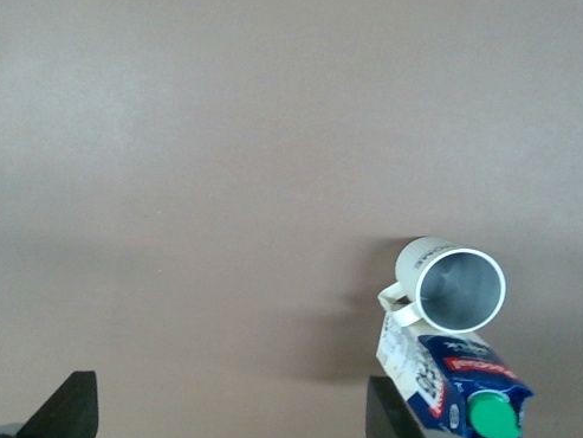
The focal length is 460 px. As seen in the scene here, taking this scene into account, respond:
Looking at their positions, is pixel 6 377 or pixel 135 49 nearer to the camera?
pixel 135 49

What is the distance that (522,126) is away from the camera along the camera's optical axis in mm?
517

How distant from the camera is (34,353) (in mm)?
534

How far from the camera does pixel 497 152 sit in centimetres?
51.9

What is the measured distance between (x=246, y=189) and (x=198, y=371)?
225 millimetres

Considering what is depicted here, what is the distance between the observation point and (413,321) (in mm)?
454

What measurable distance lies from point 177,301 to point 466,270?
1.065ft

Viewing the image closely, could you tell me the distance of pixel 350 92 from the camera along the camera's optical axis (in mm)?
507

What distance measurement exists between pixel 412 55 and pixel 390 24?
0.040 meters

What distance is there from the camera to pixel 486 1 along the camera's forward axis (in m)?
0.501

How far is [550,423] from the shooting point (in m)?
0.559

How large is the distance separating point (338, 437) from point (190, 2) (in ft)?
1.739

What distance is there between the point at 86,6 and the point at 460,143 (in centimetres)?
43.7

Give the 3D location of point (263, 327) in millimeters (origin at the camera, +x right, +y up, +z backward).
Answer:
(-34, -128, -537)

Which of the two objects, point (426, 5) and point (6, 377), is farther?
point (6, 377)

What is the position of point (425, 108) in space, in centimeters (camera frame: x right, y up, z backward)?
(14.5, 12.0, -51.1)

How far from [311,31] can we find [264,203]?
19.2 centimetres

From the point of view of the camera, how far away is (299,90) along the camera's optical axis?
506mm

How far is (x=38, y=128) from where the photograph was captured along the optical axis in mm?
503

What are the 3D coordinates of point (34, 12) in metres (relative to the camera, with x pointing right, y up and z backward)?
(-0.283, 0.228, -0.488)

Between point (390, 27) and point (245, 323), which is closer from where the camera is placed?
point (390, 27)
